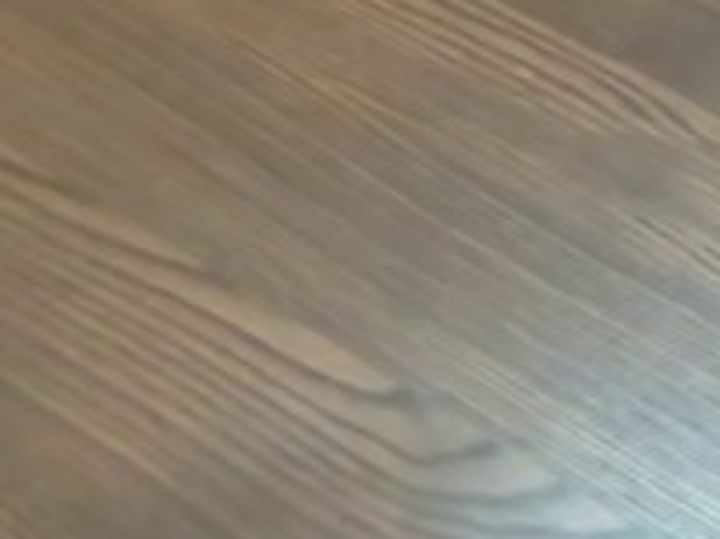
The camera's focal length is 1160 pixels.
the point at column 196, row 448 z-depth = 44.9 cm
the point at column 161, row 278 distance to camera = 46.7 cm
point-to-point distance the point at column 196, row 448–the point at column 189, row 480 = 1.2 cm
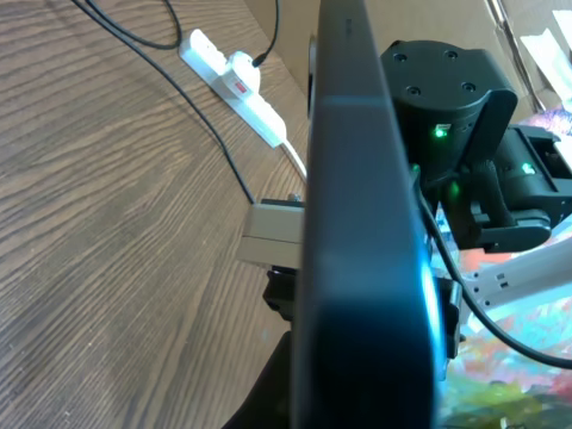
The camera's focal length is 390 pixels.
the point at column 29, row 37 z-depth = 33.6 cm
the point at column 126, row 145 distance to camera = 37.3 cm
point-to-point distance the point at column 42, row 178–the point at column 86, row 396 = 15.5 cm
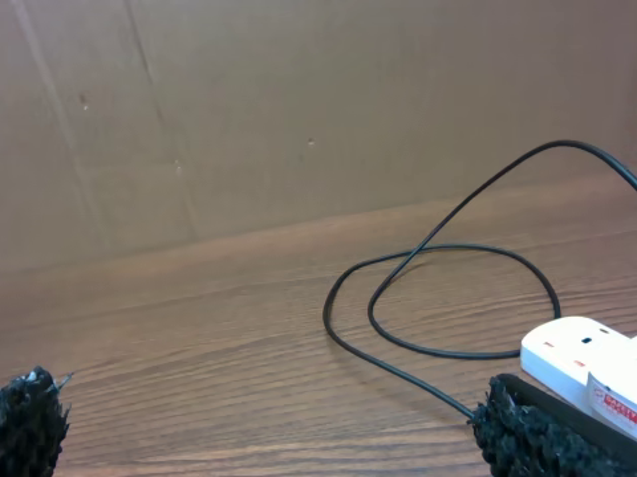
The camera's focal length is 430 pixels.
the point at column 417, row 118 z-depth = 59.3 cm
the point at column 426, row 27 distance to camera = 54.4 cm
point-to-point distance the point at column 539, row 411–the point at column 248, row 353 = 34.1 cm
